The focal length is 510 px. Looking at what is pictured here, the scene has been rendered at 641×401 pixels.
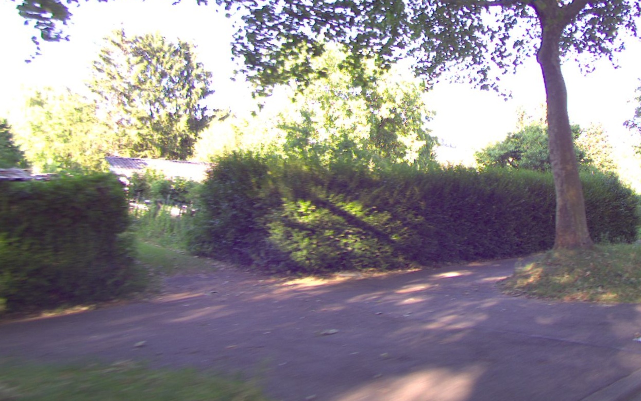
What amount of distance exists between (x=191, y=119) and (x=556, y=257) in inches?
2292

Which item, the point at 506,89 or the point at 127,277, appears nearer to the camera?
the point at 127,277

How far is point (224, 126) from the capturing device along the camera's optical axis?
187 feet

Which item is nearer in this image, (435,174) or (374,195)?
(374,195)

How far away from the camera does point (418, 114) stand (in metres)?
52.0

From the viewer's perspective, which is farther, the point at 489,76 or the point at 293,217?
the point at 489,76

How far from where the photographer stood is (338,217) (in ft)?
40.1

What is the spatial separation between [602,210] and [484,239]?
8367 millimetres

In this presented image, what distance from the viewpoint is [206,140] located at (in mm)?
57272

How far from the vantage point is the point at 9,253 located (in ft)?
29.3

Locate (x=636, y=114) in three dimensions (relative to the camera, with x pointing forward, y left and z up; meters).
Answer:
(31.41, -20.58, 5.36)

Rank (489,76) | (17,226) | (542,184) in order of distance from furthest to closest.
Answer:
(542,184), (489,76), (17,226)

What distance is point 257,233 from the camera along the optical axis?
13.1m

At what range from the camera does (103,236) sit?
1020 cm

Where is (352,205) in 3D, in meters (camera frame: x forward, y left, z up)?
(12.49, -0.80, -0.11)

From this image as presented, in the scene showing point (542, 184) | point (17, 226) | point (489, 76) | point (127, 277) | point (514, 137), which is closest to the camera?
point (17, 226)

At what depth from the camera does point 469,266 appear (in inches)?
531

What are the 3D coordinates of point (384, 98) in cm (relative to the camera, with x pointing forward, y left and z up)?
(5000, -642, 973)

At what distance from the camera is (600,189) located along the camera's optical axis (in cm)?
2025

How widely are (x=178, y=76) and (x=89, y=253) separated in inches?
2222

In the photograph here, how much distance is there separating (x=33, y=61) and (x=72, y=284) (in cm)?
528

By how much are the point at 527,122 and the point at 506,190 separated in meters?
20.5

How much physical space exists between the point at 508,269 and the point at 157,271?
28.0ft
